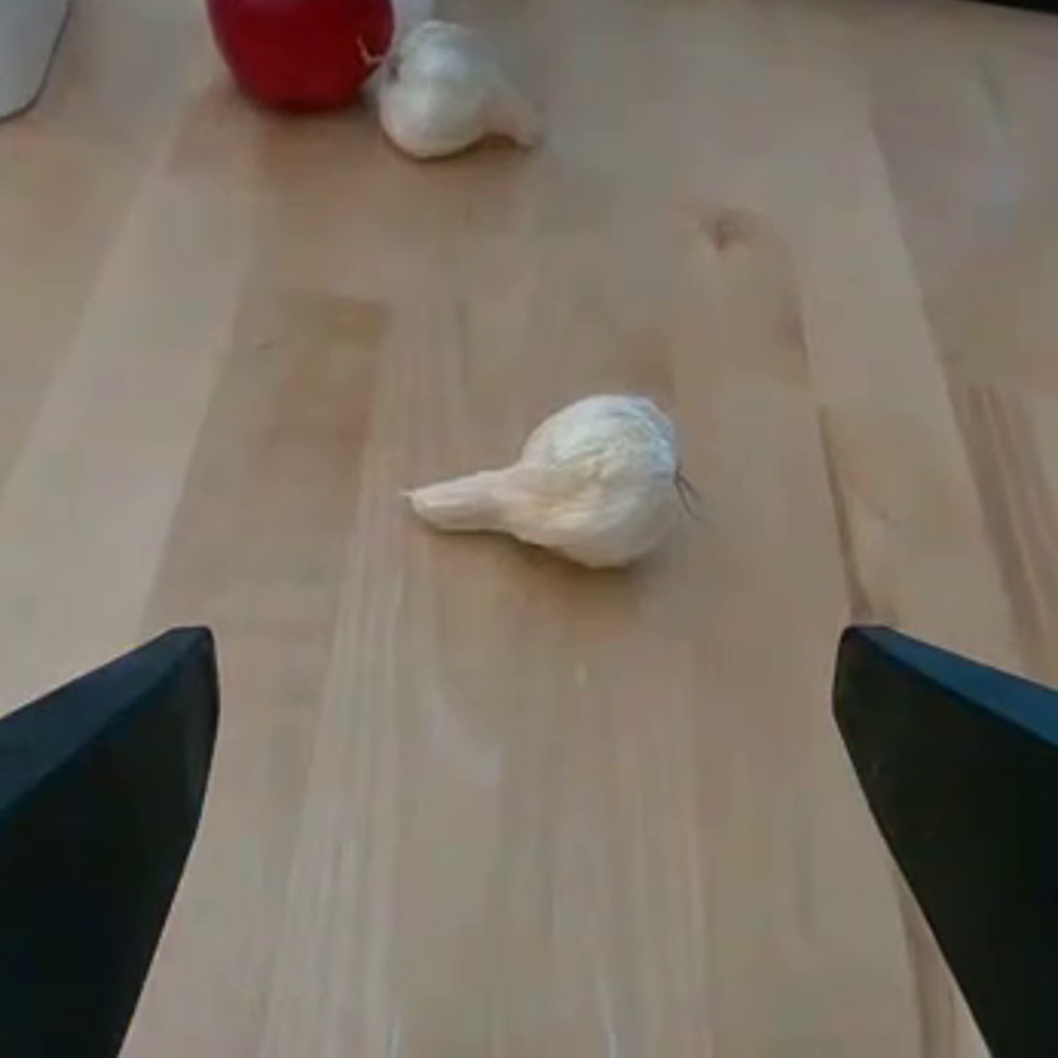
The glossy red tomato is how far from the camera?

0.348 m

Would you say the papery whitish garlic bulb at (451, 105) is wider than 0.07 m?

no

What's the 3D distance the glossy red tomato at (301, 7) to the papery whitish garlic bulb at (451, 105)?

0.063 m

